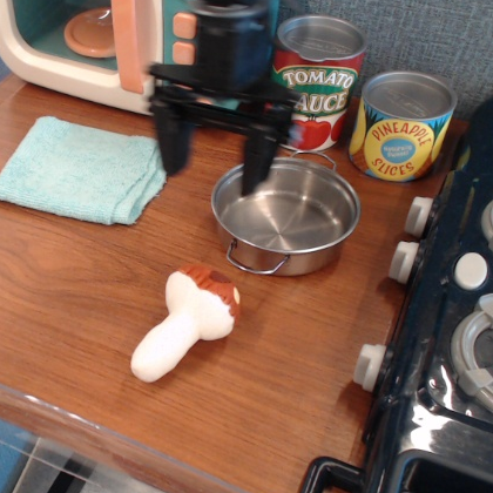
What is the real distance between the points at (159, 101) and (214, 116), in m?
0.036
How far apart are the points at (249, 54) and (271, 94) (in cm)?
2.7
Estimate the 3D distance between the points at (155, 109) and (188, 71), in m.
0.031
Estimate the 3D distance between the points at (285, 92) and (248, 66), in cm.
2.7
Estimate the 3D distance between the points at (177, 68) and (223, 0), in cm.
6.5
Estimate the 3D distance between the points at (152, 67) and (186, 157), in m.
0.065
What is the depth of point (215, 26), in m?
0.390
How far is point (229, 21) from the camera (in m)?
0.387
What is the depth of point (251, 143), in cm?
42.4
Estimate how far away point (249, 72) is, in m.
0.425
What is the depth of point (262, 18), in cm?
41.5
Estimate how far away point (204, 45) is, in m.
0.409
